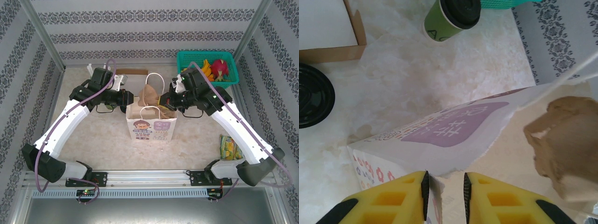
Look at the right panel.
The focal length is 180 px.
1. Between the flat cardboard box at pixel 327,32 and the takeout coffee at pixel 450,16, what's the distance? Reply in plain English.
roughly 20.7 centimeters
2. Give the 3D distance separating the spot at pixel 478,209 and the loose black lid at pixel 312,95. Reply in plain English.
Roughly 29.6 centimeters.
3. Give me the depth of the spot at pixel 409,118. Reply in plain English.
36.8 centimeters.
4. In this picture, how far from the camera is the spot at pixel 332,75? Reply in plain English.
Estimated at 30.3 centimeters.
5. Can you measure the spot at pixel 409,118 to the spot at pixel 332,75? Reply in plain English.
15.2 centimeters
